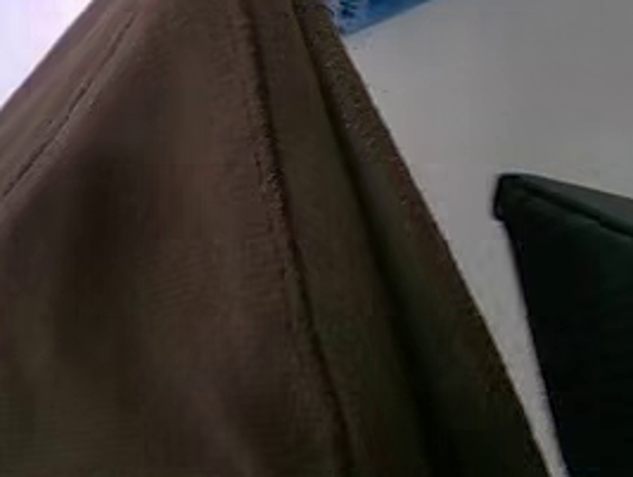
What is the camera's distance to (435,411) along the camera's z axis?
0.299ft

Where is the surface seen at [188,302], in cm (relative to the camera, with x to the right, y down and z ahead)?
(-1.4, 0.7, 10.3)

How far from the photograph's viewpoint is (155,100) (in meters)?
0.107

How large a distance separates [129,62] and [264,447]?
0.047 m

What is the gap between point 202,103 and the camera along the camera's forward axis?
0.334 feet

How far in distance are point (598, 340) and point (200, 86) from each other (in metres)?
0.047

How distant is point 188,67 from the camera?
0.339ft

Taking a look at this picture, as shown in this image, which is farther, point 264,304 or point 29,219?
point 29,219

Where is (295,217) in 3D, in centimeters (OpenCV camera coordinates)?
(-0.2, -0.2, 9.4)

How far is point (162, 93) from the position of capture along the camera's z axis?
10.6cm

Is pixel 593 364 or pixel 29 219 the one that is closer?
pixel 593 364

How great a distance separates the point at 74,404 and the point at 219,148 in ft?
0.122

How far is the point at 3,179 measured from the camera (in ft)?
0.395

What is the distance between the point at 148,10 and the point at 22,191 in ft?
0.095

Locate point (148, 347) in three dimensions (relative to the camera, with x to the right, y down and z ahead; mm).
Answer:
(-19, 12, 107)

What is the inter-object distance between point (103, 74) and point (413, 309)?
0.159ft

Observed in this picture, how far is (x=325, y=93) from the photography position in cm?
9.9

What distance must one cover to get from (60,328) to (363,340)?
42mm

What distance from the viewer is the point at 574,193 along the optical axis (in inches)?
3.82

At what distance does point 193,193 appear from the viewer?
0.102 m
